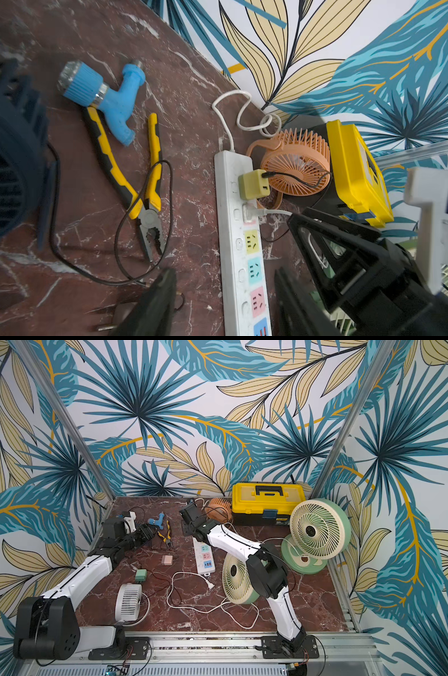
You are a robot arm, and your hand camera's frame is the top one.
deeper object, the pliers @ (154, 180) vs the spot at pixel (433, 171): The pliers @ (154, 180).
dist the spot at pixel (237, 139) to the pliers @ (154, 180): 21.6 cm.
more remote of the spot at pixel (204, 290) and the spot at pixel (289, 13): The spot at pixel (289, 13).
